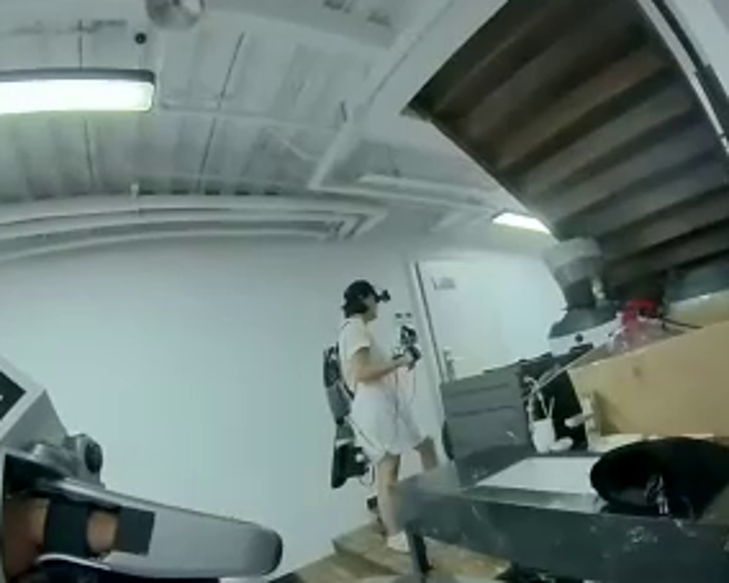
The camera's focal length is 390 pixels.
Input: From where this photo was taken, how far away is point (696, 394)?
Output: About 0.74 m.
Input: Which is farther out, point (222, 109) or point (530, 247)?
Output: Point (530, 247).
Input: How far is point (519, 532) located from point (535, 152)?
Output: About 2.24 m.
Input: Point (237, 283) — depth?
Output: About 2.91 m.
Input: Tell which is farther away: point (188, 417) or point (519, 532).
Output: Point (188, 417).
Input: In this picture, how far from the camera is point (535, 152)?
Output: About 2.28 m.
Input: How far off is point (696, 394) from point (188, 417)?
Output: About 2.67 m.
